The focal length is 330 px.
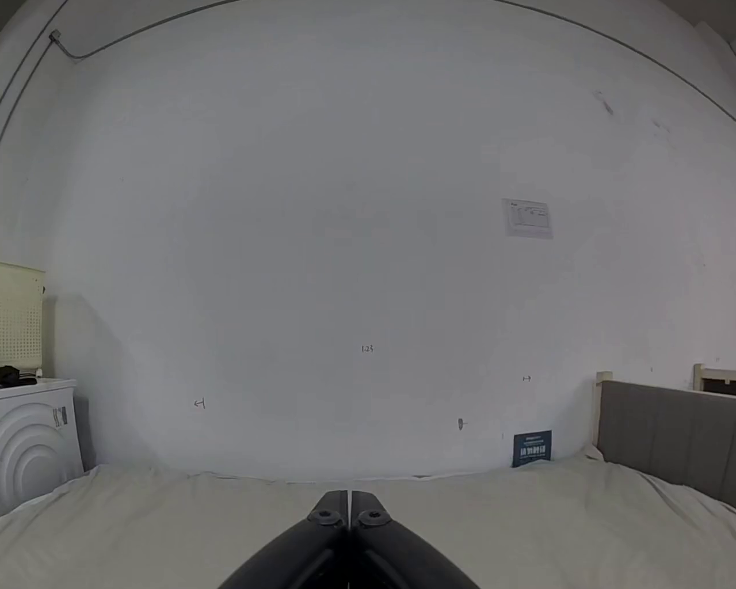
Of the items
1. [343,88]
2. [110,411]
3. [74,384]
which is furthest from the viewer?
[343,88]

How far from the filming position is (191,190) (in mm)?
1218

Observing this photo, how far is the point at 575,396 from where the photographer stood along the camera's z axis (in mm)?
1114

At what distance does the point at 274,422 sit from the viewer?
1073 millimetres

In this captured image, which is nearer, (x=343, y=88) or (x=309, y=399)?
(x=309, y=399)

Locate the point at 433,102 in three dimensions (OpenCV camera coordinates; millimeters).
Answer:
(294, -866, 1309)

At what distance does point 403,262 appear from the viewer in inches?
46.56

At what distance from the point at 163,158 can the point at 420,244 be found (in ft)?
3.953

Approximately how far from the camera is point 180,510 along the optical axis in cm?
65.8

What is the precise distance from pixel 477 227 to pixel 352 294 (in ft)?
1.800

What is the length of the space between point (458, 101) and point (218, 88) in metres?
1.115

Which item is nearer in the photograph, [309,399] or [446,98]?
[309,399]

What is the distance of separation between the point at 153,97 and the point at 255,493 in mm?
1925

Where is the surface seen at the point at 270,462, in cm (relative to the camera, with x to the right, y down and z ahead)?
(-35.8, 60.5, 104.5)

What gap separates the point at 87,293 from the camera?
1.142 m

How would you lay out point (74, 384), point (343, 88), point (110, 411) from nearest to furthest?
point (74, 384) → point (110, 411) → point (343, 88)

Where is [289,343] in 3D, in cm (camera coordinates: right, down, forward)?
(-27.9, 17.0, 112.5)

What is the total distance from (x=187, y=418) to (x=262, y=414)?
315mm

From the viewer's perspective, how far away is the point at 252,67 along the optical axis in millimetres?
1330

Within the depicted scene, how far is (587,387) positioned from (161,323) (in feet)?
5.745

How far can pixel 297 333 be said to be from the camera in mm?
1132

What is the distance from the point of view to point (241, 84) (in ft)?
4.300

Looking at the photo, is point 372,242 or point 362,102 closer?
point 372,242
